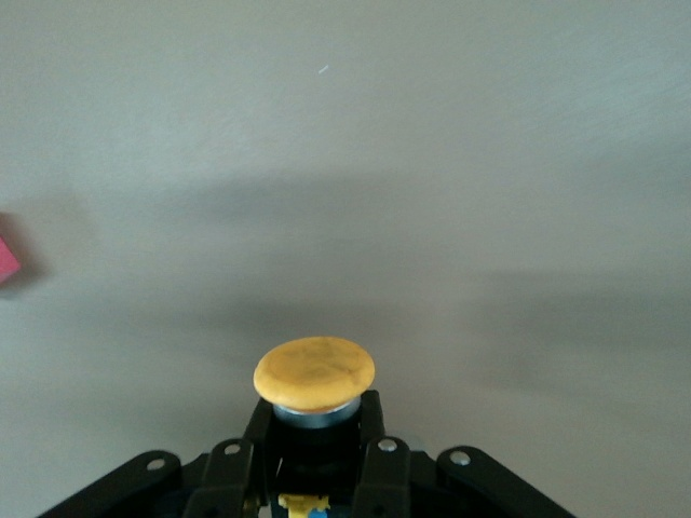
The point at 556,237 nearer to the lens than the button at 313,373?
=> no
